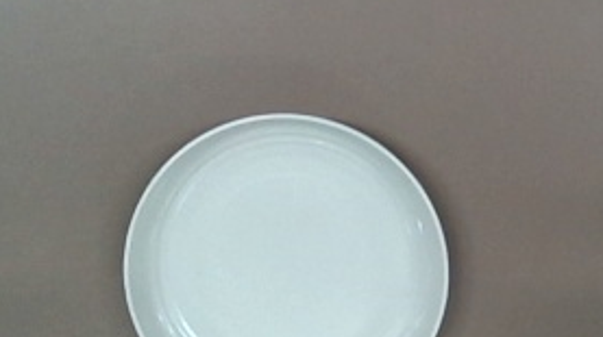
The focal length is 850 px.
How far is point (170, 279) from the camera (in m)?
0.53
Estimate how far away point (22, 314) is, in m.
0.55
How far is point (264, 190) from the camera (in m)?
0.53
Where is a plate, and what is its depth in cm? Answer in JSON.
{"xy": [284, 266], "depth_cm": 53.3}
